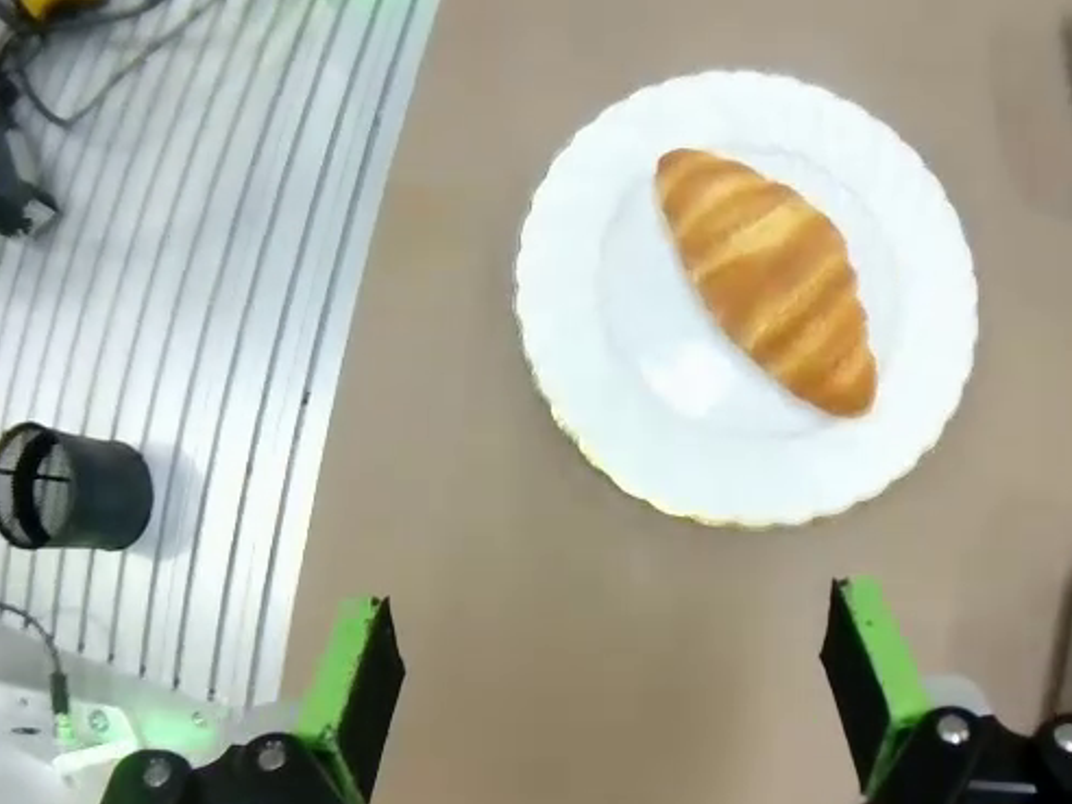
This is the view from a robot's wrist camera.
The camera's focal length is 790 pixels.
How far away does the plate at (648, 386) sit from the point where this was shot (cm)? 35.1cm.
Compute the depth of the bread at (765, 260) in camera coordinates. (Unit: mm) 319mm.
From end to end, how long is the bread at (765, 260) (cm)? 14.1cm.
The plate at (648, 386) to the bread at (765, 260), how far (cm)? 7.8cm.
